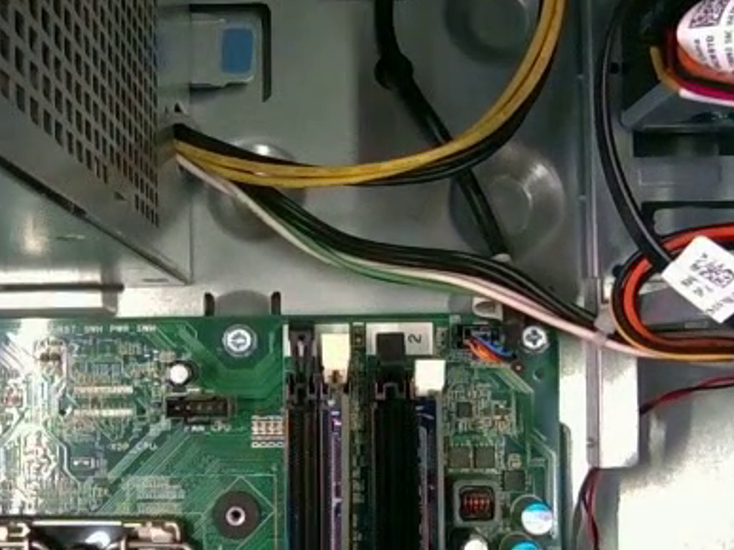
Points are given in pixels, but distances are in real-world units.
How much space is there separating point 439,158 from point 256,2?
0.08m

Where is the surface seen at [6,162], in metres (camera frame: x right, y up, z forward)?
(-0.039, 0.012, 0.079)

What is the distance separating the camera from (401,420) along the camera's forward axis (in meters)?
0.17

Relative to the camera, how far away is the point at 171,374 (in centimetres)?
17.1

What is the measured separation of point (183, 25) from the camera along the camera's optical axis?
190mm

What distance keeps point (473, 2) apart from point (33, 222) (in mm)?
142

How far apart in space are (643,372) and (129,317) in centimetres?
13.4

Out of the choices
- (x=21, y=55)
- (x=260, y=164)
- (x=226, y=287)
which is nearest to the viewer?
(x=21, y=55)

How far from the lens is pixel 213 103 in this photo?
20.3 cm

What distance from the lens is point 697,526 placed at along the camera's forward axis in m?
0.20

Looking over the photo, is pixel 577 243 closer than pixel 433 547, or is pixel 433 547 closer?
pixel 433 547

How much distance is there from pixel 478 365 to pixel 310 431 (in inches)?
1.82

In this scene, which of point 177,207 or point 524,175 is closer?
point 177,207

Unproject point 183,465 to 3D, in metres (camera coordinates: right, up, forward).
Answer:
(-0.045, -0.047, 0.179)

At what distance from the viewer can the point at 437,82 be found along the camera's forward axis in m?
0.21

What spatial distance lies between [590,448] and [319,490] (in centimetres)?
7.3

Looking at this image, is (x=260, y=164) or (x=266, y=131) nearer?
(x=260, y=164)

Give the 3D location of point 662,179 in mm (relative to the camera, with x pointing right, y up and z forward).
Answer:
(74, 24, 201)

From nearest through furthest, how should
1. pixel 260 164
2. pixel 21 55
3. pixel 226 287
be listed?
pixel 21 55
pixel 260 164
pixel 226 287

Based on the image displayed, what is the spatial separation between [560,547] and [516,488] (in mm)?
17

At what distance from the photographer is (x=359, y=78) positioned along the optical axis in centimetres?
20.5

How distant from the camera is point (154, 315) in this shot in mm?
184

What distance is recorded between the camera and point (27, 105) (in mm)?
85
